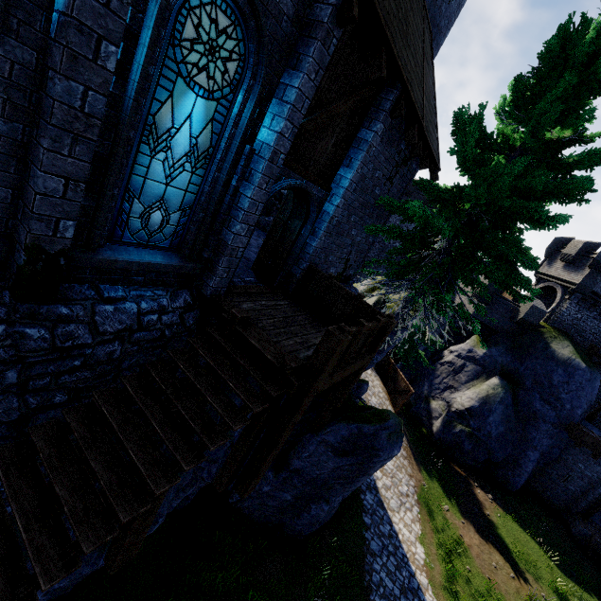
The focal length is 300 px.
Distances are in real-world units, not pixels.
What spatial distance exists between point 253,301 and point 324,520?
8.40m

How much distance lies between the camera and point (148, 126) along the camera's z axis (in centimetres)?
417

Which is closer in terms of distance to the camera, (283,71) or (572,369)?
(283,71)

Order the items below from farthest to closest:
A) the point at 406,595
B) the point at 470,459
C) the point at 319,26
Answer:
the point at 470,459 > the point at 406,595 > the point at 319,26

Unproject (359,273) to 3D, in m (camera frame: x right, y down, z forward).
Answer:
(7.73, -3.51, 39.96)

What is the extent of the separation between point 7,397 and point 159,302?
2.40 m

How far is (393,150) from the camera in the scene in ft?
30.8

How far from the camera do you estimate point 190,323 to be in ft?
20.4

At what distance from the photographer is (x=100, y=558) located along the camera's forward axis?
16.7 feet

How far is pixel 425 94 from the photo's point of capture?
936cm

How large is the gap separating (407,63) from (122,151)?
6850 millimetres

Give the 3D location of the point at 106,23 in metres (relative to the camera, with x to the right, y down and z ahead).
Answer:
(-1.89, -2.70, 2.95)

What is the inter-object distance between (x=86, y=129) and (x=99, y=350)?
314cm

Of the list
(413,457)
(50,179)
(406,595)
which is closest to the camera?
(50,179)

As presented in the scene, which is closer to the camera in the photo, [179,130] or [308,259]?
[179,130]

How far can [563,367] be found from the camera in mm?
21392

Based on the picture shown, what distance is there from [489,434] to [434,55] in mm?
22345

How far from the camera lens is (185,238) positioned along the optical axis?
5645 mm

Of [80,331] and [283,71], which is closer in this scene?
[80,331]

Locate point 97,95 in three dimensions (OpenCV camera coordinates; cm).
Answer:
(-215, -217, 320)

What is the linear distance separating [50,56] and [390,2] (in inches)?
243

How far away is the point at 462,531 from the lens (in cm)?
1540

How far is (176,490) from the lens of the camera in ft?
20.6
